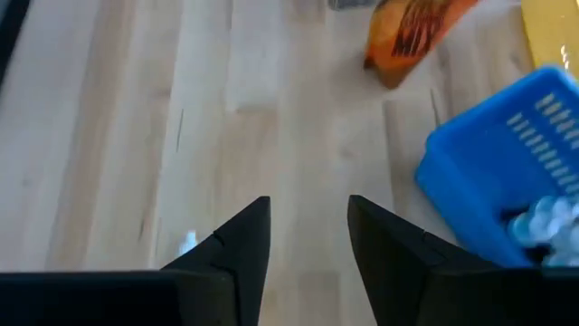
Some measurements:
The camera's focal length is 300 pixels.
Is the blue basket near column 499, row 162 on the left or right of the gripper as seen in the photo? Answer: Right
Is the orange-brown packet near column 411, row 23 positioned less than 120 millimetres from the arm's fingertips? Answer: Nope
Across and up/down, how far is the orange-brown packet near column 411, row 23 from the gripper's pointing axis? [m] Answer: Right 0.073 metres / up 0.074 metres
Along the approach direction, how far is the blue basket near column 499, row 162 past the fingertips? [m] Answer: 0.121 metres
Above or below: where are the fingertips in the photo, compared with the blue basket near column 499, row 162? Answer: Below
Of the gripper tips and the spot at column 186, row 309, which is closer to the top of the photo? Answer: The gripper tips
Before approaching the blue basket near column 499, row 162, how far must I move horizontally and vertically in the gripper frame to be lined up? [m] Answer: Right 0.157 metres / down 0.026 metres
